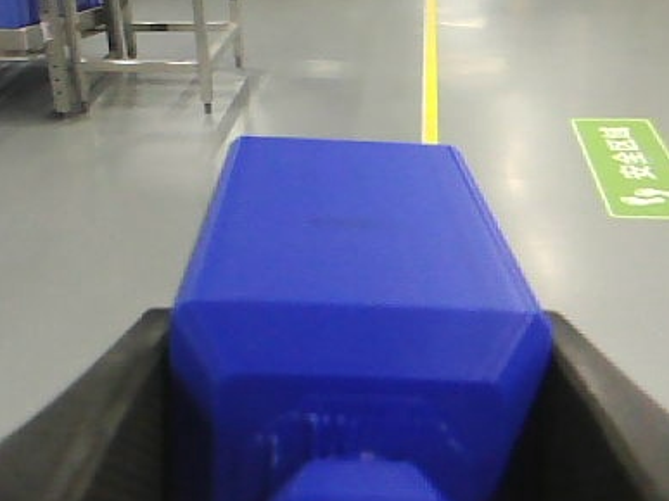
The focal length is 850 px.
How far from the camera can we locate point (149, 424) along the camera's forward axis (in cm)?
9.9

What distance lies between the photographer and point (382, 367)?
0.100m

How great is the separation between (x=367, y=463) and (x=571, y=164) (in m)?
2.651

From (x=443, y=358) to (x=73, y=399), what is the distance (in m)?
0.041

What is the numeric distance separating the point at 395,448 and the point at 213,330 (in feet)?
0.081

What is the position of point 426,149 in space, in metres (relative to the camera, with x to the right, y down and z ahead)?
(0.019, -0.021, 0.179)

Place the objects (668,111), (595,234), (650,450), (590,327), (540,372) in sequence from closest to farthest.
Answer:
(650,450), (540,372), (590,327), (595,234), (668,111)

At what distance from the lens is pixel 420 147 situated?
0.594 feet

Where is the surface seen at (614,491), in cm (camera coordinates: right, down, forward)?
(2.7, 2.3, 8.5)

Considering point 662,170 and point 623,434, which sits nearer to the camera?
point 623,434

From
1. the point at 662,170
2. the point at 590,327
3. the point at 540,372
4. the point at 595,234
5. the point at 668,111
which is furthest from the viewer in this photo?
the point at 668,111

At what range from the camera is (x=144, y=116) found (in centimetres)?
310.1

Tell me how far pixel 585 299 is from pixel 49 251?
4.392ft

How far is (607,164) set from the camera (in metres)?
2.622

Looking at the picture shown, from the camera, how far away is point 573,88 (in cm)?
323.3

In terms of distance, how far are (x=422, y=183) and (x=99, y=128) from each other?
9.866 ft

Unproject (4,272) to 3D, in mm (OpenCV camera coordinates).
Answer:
(-808, 50, 2159)

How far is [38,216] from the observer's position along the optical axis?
7.940 feet

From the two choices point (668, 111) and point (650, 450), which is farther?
point (668, 111)

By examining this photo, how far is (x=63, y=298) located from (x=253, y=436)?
6.709ft

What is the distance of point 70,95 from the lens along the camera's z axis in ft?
10.243

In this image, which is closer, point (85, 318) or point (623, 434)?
point (623, 434)

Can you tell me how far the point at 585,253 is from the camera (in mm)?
2155
